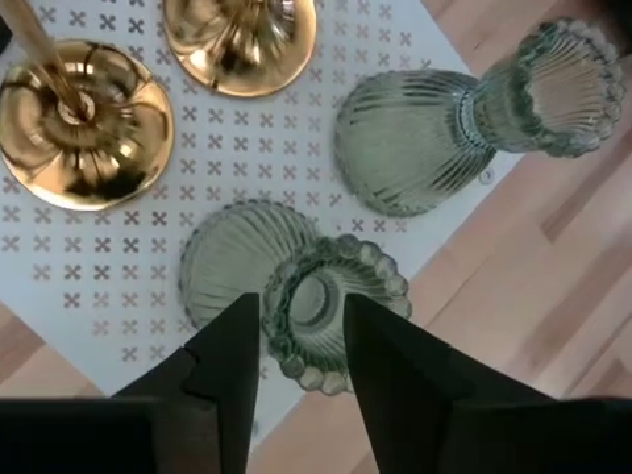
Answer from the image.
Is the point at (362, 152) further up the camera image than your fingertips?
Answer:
yes
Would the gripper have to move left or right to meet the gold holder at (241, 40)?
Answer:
left
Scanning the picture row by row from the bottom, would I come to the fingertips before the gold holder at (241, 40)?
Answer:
yes
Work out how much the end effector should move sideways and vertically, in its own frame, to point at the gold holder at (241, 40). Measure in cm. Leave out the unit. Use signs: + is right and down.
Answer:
-2.1, -7.4
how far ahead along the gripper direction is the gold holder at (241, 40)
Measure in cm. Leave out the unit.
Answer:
10.3
